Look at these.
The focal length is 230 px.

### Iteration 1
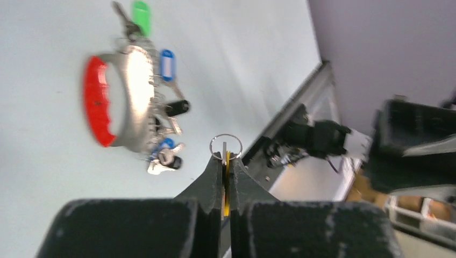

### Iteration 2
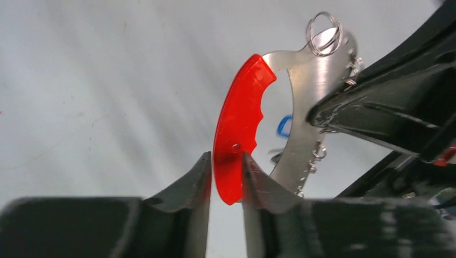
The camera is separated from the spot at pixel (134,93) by 35.8 centimeters.
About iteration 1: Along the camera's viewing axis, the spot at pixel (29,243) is 26.9 centimeters out.
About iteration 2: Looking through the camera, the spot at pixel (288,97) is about 41.1 centimeters away.
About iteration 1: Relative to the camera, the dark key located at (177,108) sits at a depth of 38.3 centimeters.
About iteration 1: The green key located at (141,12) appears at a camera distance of 32.4 centimeters.
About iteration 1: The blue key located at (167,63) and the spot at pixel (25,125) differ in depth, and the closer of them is the spot at pixel (25,125).
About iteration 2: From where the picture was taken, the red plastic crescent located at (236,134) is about 14.1 centimeters away.
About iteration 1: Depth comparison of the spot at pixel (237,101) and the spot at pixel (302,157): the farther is the spot at pixel (302,157).
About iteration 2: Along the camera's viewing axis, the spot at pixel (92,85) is 34.7 centimeters out.
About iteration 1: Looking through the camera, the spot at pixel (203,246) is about 5.0 centimeters away.
